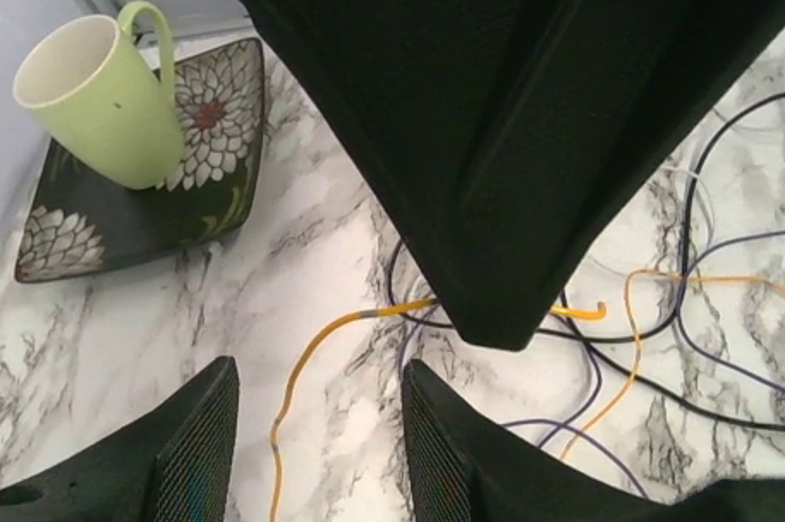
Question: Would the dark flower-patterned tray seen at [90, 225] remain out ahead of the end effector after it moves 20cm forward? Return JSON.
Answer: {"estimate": true}

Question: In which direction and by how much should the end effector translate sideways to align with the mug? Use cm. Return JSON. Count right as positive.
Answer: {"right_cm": -13.3}

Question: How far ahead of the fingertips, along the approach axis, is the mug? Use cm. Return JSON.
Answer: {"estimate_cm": 28.2}

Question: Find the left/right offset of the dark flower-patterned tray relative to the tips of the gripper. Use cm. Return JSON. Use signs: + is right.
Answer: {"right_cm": -17.1}

